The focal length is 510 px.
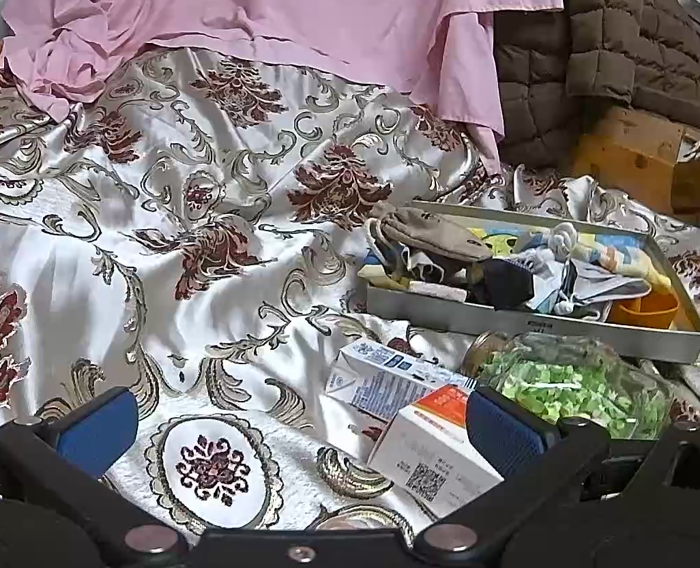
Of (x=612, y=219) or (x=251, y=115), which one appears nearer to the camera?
(x=612, y=219)

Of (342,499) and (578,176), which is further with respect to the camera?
(578,176)

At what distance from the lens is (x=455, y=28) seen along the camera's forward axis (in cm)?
91.6

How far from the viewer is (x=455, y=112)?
94.6 cm

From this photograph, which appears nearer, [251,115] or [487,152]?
[251,115]

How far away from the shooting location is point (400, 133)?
82.0cm

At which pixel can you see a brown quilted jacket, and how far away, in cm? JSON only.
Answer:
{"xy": [610, 18], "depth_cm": 77.4}

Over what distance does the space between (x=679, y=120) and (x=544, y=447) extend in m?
1.048

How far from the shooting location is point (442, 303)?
0.463 meters

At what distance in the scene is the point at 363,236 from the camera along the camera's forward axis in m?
0.678

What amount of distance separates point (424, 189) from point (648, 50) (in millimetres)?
634

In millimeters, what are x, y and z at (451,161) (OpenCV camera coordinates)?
(177, -208, 853)

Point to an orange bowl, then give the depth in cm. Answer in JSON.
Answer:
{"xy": [645, 309], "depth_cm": 46.6}

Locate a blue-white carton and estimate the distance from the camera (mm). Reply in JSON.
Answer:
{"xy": [385, 379], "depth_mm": 348}

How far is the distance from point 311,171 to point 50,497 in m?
0.651

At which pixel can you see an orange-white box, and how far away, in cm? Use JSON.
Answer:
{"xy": [433, 451], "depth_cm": 25.5}

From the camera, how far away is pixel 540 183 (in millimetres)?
878

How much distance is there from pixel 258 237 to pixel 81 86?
0.438 meters

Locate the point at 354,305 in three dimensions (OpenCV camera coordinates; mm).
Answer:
(4, 21, 500)

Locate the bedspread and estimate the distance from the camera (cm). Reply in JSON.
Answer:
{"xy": [58, 243], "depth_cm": 29.4}

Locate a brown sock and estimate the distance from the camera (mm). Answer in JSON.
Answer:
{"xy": [433, 236], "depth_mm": 487}

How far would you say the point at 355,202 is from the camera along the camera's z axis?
72.6 cm

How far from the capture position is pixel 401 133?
82.2 centimetres
